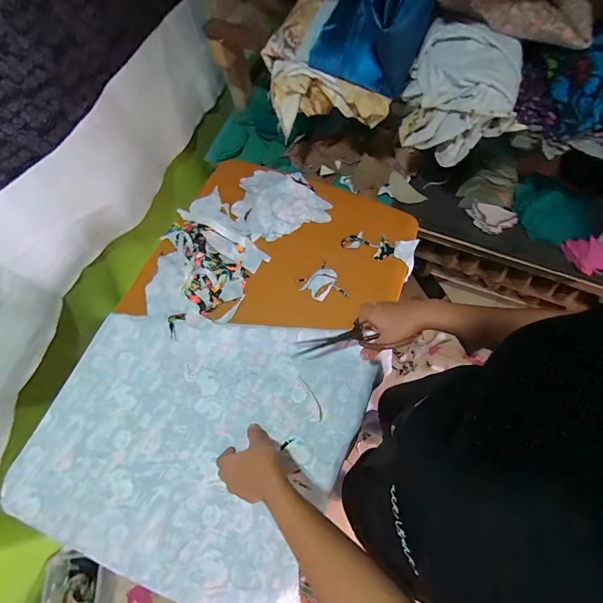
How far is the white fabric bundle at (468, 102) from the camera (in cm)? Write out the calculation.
Opposite edges: (454, 21), (454, 166)
Actual size: about 26.3 cm
Size in pixels = 166 - 21 = 145 px
Focal length: about 340 px
Depth = focal length * actual size / size in pixels = 340 * 26.3 / 145 = 61.7 cm
